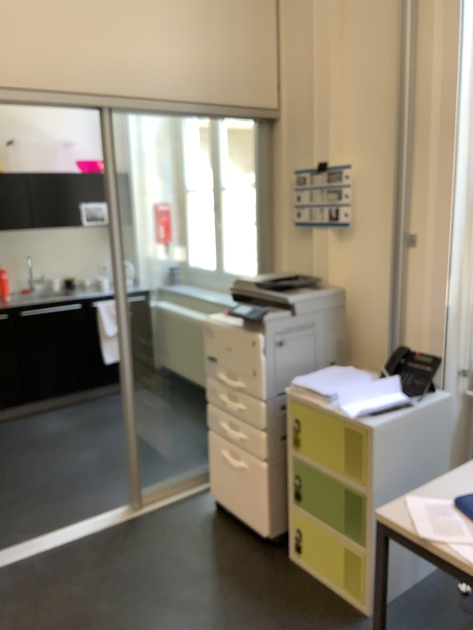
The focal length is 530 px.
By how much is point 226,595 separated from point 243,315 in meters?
1.19

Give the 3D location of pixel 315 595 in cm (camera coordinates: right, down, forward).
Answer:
(33, 119, 221)

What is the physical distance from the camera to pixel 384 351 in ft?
8.18

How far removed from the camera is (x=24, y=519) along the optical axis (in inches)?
110

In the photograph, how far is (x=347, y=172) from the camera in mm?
2623

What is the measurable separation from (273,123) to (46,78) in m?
1.24

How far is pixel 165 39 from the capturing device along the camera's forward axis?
2.54 metres

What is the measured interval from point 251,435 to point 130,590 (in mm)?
832

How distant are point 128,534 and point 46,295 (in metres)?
2.31

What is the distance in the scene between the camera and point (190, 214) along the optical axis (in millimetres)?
4824

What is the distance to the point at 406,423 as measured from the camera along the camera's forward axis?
2066 millimetres

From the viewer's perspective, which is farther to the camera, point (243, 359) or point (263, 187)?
point (263, 187)

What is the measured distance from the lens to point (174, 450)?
353 centimetres

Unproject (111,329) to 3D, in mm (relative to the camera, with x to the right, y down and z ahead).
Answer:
(-1059, 185, 4539)

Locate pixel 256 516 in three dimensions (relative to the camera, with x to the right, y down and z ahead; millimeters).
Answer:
(100, 1009, 2580)

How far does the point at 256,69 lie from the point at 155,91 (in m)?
0.63

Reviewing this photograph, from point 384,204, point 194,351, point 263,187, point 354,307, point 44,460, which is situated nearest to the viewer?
point 384,204

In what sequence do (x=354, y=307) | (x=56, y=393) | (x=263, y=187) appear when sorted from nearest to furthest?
(x=354, y=307), (x=263, y=187), (x=56, y=393)

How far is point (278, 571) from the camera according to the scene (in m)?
2.36

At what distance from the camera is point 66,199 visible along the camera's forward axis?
4.37 m

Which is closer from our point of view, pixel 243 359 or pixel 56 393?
pixel 243 359

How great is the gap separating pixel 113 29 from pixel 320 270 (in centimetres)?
151

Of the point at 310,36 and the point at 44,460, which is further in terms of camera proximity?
the point at 44,460
